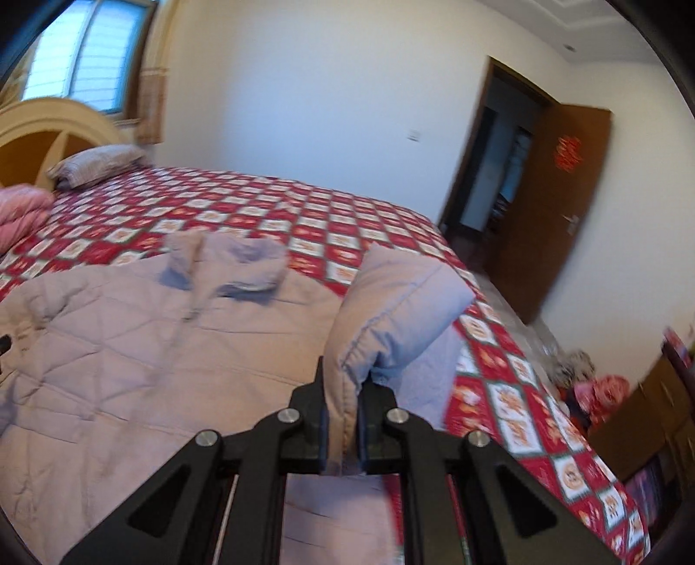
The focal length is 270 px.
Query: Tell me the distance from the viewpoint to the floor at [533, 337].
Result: 163 cm.
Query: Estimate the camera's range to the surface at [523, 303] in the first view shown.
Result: 192 cm.
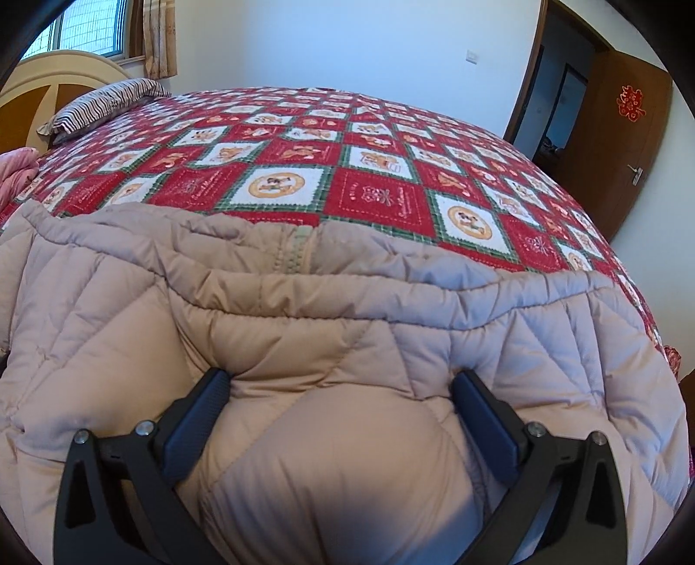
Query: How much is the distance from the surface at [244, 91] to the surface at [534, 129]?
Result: 361 cm.
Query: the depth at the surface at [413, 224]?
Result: 22 cm.
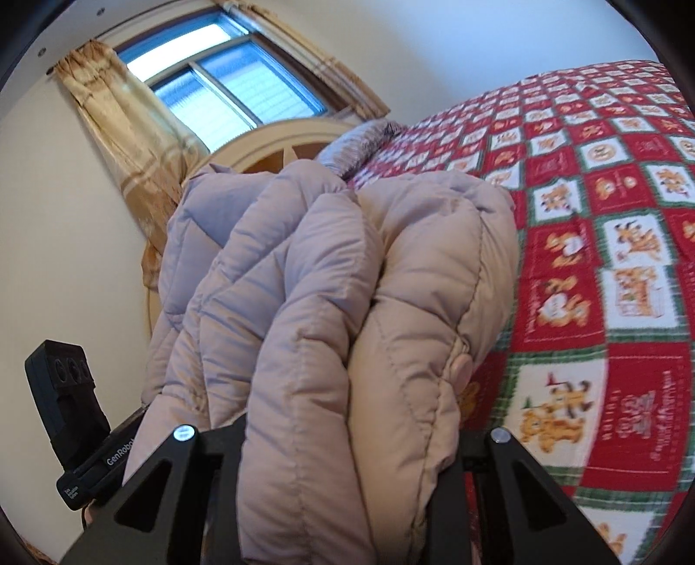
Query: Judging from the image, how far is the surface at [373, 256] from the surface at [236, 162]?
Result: 132 cm.
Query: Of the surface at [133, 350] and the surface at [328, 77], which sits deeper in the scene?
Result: The surface at [328, 77].
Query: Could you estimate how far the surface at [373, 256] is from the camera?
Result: 9 cm.
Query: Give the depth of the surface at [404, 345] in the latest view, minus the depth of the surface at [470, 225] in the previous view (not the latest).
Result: -17 cm.
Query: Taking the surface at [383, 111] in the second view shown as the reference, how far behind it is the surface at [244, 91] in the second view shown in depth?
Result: 10 cm.
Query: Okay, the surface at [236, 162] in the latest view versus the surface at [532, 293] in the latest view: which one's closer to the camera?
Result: The surface at [532, 293] in the latest view.
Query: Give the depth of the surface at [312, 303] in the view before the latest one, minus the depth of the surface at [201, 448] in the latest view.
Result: 6 cm.
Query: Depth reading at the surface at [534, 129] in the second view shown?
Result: 226 cm.
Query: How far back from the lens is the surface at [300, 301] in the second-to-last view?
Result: 12 cm.
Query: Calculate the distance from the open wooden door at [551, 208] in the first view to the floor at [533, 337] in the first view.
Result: 110 cm.
